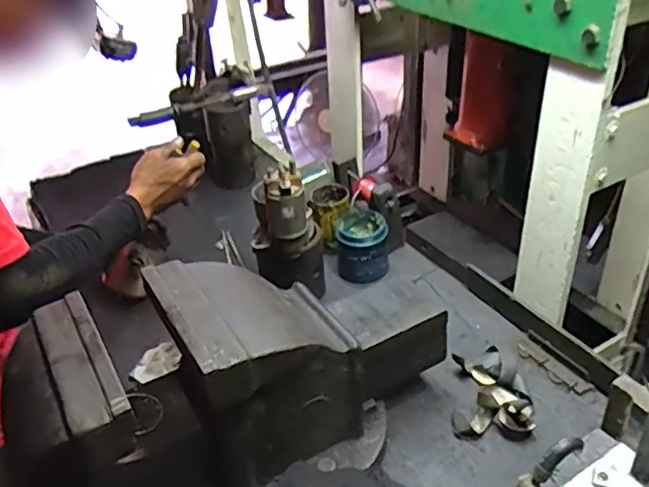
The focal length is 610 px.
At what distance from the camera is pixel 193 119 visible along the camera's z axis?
1296 millimetres

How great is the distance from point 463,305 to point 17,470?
2.340ft

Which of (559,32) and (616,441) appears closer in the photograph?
(616,441)

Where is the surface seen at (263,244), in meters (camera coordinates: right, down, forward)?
(-0.099, 0.002, 0.998)

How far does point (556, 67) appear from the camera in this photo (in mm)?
913

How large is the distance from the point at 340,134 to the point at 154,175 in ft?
3.066

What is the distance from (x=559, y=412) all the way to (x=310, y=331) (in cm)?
40.9

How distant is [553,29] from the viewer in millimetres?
892

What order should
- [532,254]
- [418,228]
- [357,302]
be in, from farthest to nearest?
[418,228] → [532,254] → [357,302]

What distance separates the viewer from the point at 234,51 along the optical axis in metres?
1.682

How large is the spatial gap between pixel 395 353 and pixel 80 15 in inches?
25.03

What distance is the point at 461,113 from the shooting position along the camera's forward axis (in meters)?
1.307

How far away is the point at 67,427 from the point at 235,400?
0.148 m

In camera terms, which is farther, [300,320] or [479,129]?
[479,129]

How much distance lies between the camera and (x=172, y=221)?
136.0cm

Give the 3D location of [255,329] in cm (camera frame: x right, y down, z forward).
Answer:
(-6.8, 8.5, 60.6)

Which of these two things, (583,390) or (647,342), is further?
(583,390)

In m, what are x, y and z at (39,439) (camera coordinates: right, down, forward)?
(-0.236, 0.162, 0.518)

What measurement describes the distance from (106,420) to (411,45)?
135.2 cm

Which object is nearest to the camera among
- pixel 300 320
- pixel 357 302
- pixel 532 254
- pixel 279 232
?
pixel 300 320

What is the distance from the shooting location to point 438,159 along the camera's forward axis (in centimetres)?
178.1

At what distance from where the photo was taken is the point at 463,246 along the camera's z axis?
59.71 inches

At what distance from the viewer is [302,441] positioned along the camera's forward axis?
2.353 ft
